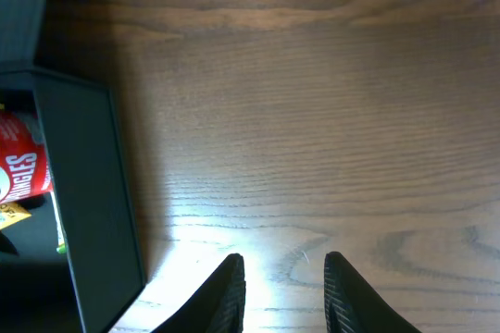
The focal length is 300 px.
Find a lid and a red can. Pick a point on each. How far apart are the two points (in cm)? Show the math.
Lid: pixel (15, 15), depth ~ 18.1 cm
Red can: pixel (18, 175), depth ~ 20.0 cm
Gap across the image ~ 9.9 cm
Depth gap = 20.0 - 18.1 = 1.9 cm
Distance = sqrt(gap across the image**2 + depth gap**2) = sqrt(9.9**2 + 1.9**2) = 10.1 cm
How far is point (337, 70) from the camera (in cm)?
25.1
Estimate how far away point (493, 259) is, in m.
0.272
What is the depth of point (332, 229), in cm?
26.7
